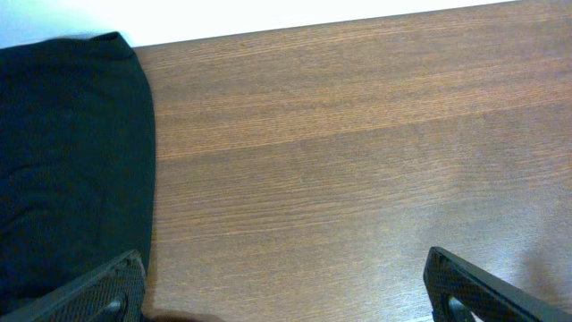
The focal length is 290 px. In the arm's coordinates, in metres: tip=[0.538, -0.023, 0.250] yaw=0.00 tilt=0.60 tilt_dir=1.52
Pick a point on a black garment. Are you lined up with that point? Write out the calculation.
Black garment: pixel (78, 121)
Where the gripper would land if lowered straight down: (277, 219)
Offset right in the image ≈ -0.242 m
Offset up in the image ≈ 0.114 m
Image right, in the arm's axes = (cos(yaw), sin(yaw)) = (cos(0.00), sin(0.00)) = (1.000, 0.000)
Image up, in the arm's axes = (-sin(yaw), cos(yaw)) = (0.000, 1.000)
Move = offset right · image right + offset up · image up = -0.242 · (1.000, 0.000) + 0.114 · (0.000, 1.000) = (-0.242, 0.114) m
Target = tip + move = (0.538, -0.023) + (-0.242, 0.114) = (0.296, 0.091) m
Length of the move = √((-0.242)² + 0.114²) = 0.268 m
Lined up (within 0.02 m)? 0.268 ≥ 0.02, so no
